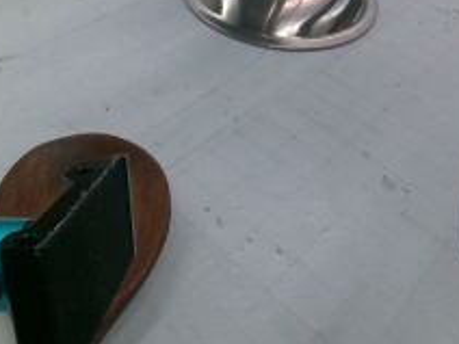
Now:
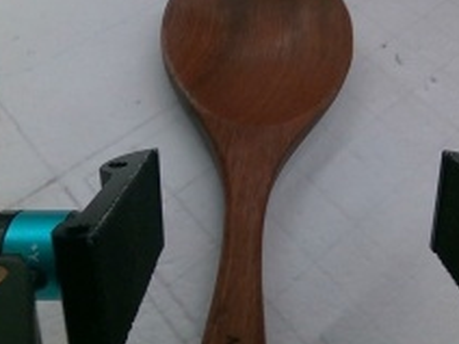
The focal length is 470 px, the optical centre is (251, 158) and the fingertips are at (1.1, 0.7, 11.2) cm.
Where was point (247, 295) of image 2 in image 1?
out of view
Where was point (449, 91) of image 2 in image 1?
[262, 251]
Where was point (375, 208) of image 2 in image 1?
out of view
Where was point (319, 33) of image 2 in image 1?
[141, 208]
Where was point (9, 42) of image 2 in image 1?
out of view
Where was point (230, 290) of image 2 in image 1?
out of view
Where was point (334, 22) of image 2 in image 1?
[155, 196]
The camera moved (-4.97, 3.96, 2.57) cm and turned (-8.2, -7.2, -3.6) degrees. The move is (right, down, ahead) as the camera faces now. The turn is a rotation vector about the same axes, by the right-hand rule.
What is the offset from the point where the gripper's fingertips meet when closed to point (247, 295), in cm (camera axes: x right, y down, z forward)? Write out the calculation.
Same point in image 1: out of view, so can't triangulate
Depth by eye ≈ 12.7 cm
Right of the camera = (x - centre x) · depth / focal length = (247 - 251) · 12.7 / 470 = -0.1 cm
Down from the camera = (y - centre y) · depth / focal length = (295 - 158) · 12.7 / 470 = 3.7 cm
From the fingertips = (right, down, depth) - fingertips = (-0.1, 3.7, 12.7) - (1.1, 0.7, 11.2) = (-1.2, 3.0, 1.5) cm
Between the fingers? no
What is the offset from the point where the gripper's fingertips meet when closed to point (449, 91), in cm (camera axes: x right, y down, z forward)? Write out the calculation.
Same point in image 1: (262, 251)
Lens distortion: small
Without the rotation = (262, 251) rotated by (8.2, 7.2, 3.6) degrees = (317, 185)
Disparity in x = 317 - 449 = -132 px
Pixels from centre = 317 - 251 = 66 px
Depth = (focal length · move right - pixels from centre · move ahead) / disparity = (470 · (-4.97) - 66 · 2.57) / (-132) = (-2335.9 - 169.62) / (-132) = -2505.52 / (-132) = 19.0 cm
Right of the camera = (x - centre x) · depth / focal length = (449 - 251) · 19.0 / 470 = 8.0 cm
Down from the camera = (y - centre y) · depth / focal length = (91 - 158) · 19.0 / 470 = -2.7 cm
From the fingertips = (right, down, depth) - fingertips = (8.0, -2.7, 19.0) - (1.1, 0.7, 11.2) = (6.9, -3.4, 7.8) cm
Between the fingers? no
